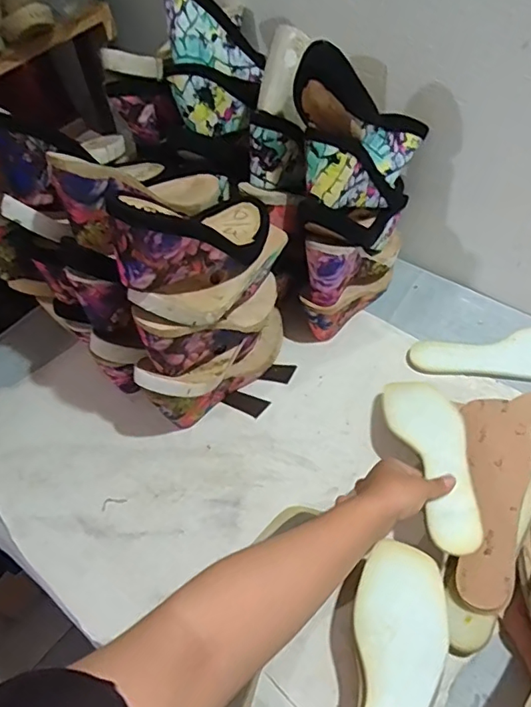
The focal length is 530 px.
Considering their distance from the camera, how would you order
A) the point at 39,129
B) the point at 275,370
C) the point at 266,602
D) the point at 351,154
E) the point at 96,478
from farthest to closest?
the point at 39,129 → the point at 275,370 → the point at 96,478 → the point at 351,154 → the point at 266,602

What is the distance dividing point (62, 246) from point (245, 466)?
1.109ft

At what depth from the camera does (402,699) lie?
44.4cm

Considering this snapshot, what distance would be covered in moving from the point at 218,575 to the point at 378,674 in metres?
0.198

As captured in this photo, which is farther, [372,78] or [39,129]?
[39,129]

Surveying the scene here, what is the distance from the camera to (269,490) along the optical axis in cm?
63.4

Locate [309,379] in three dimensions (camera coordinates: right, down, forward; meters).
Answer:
(0.061, 0.036, 0.736)

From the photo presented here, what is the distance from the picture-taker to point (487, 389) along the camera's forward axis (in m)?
0.697

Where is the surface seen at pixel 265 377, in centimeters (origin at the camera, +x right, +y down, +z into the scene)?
(0.0, 3.3, 74.0)

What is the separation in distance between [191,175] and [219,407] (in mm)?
304

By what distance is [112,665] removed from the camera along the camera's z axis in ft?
0.947

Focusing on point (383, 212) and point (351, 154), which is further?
point (383, 212)

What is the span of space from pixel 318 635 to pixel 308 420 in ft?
0.845

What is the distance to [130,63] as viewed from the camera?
25.61 inches

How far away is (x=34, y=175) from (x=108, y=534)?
0.400 meters

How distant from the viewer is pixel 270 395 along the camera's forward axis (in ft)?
2.372

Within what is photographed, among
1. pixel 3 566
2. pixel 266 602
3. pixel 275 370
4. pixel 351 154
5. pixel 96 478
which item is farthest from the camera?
pixel 3 566

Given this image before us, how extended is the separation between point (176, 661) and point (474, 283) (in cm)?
68.2

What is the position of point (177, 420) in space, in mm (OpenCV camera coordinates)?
(-112, 86, 672)

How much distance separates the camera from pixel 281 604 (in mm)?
378

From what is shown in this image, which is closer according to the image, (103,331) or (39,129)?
(103,331)

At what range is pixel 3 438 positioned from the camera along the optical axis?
0.696 meters

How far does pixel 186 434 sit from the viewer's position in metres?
0.691
